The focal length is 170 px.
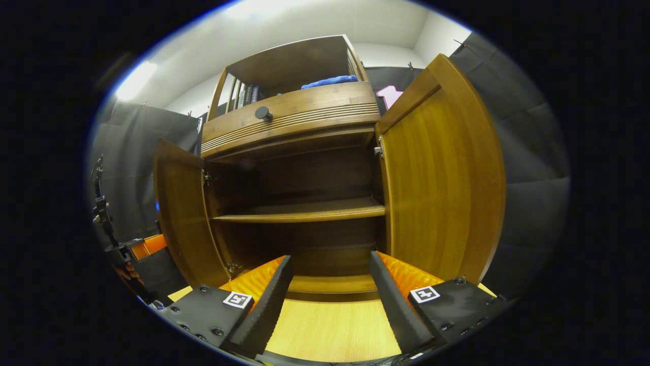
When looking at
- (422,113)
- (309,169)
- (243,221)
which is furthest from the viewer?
(309,169)

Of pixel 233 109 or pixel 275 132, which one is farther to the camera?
pixel 233 109

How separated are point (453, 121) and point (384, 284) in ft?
0.563

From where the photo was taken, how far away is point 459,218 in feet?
0.400

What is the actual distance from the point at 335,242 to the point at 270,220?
1.648 ft

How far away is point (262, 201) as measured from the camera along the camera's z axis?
81.3cm

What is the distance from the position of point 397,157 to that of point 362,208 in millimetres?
217

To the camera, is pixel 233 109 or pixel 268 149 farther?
pixel 233 109

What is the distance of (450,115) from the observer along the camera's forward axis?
0.109m

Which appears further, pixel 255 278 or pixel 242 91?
pixel 242 91

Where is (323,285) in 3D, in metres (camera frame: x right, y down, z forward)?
(-0.010, 0.394, 0.479)

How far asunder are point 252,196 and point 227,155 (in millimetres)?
350

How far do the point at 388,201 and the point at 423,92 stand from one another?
0.926 feet

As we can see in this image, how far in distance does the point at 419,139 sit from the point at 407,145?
0.046m

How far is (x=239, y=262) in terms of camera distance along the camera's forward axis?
0.541m

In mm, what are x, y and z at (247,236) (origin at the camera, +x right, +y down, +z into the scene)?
(-358, 254, 651)

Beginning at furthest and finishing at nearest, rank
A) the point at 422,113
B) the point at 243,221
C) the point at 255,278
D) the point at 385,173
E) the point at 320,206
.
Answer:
the point at 320,206
the point at 243,221
the point at 385,173
the point at 422,113
the point at 255,278

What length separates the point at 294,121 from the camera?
0.384m

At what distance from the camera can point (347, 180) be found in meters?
0.785

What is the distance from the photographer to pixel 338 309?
0.423 meters

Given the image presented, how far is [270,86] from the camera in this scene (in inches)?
27.38

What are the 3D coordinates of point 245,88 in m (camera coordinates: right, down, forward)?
(-0.432, -0.599, 0.634)

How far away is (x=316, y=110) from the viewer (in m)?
0.374
